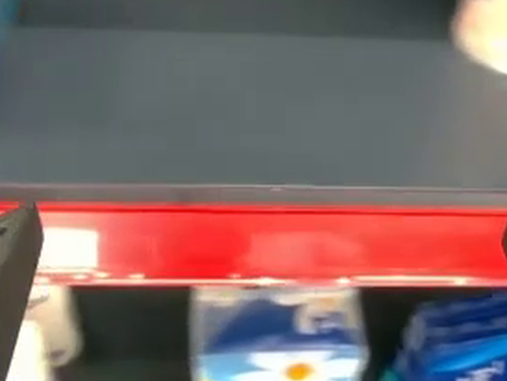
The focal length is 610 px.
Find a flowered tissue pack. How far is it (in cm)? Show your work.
Location: (276, 335)
Opposite edges: (193, 372), (361, 372)
Span in the image = 361 - 193 = 168 px
True span ≈ 14.1 cm
Depth = focal length * true span / span in the image = 610 * 14.1 / 168 = 51.2 cm
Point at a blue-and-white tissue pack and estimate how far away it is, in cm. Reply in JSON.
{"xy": [467, 357], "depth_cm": 57.7}
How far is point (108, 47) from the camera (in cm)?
36.2
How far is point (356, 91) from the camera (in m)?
0.345
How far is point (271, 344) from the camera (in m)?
0.489
